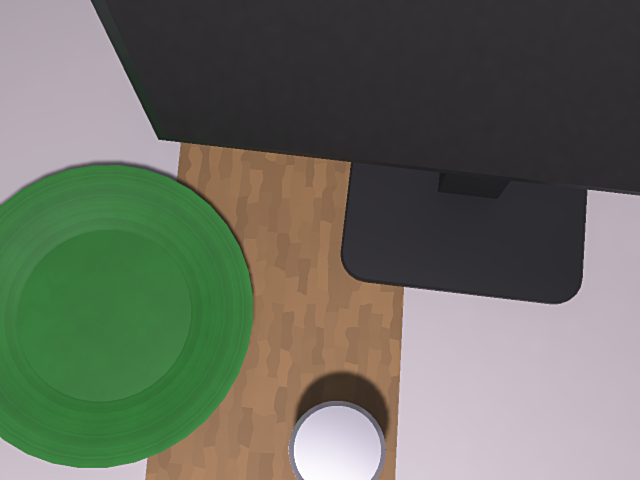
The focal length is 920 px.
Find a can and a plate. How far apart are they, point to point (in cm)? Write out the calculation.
Can: pixel (337, 444), depth ≈ 69.8 cm
Plate: pixel (115, 315), depth ≈ 82.5 cm
Offset across the image ≈ 21.5 cm
Depth offset = 82.5 - 69.8 = 12.7 cm
Distance = √(offset across the image² + depth offset²) = √(21.5² + 12.7²) = 25.0 cm
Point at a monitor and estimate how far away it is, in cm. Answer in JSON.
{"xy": [415, 111], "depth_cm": 63.5}
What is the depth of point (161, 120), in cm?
71.6
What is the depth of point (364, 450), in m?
0.697
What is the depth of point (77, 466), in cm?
77.9
